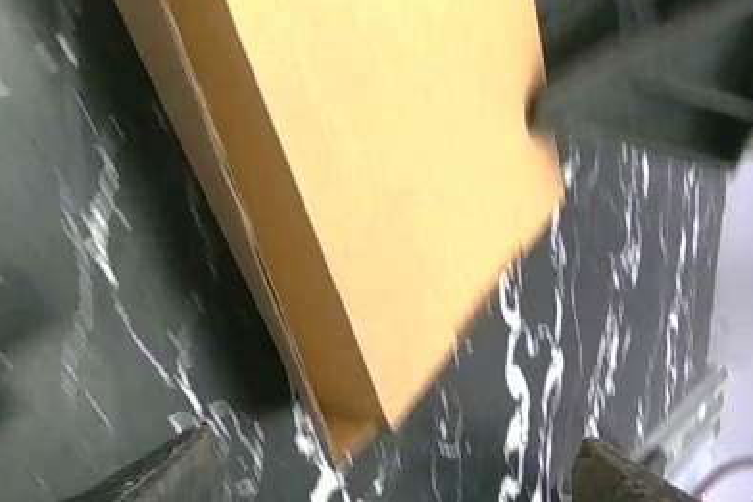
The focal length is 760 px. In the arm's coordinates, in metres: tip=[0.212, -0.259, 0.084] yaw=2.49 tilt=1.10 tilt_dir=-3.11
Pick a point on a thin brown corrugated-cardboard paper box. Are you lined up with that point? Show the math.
Thin brown corrugated-cardboard paper box: pixel (339, 43)
Spot straight below the gripper: (156, 387)
Gap right in the picture ≈ 0.033 m
Gap up in the picture ≈ 0.080 m
Picture right, in the arm's axes = (cos(yaw), sin(yaw)) = (cos(2.49), sin(2.49)) = (-0.795, 0.606)
Picture up, in the arm's axes = (-sin(yaw), cos(yaw)) = (-0.606, -0.795)
Move = gap right × picture right + gap up × picture up = 0.033 × (-0.795, 0.606) + 0.080 × (-0.606, -0.795) = (-0.075, -0.044) m
New position = tip + move = (0.212, -0.259) + (-0.075, -0.044) = (0.137, -0.303) m
Length of the move = √((-0.075)² + (-0.044)²) = 0.087 m
Lined up (within 0.02 m)? 0.087 ≥ 0.02, so no
